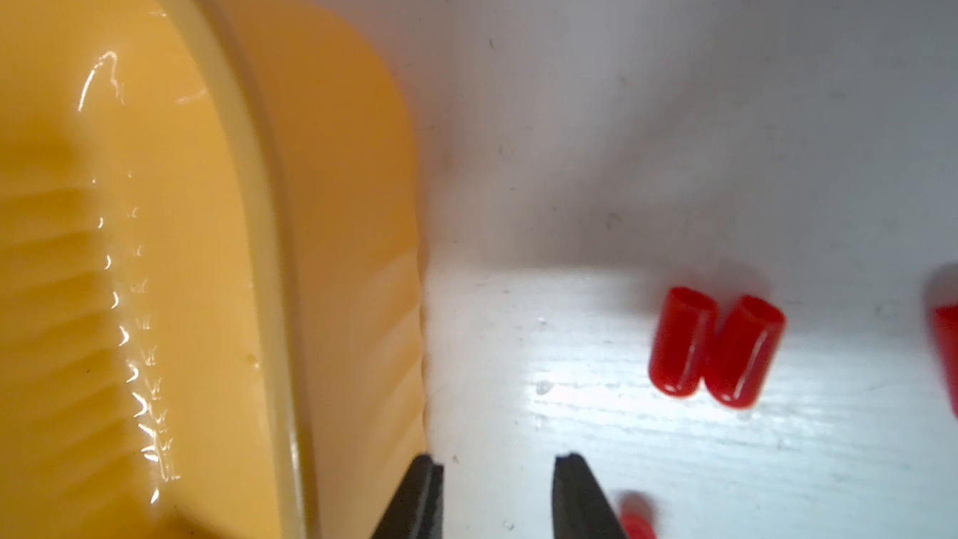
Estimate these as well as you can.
> In the end effector's frame, what displacement reaches the shallow yellow-orange plastic storage box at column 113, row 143, in centimeters?
left: 13.2 / up: 3.2 / forward: 9.4
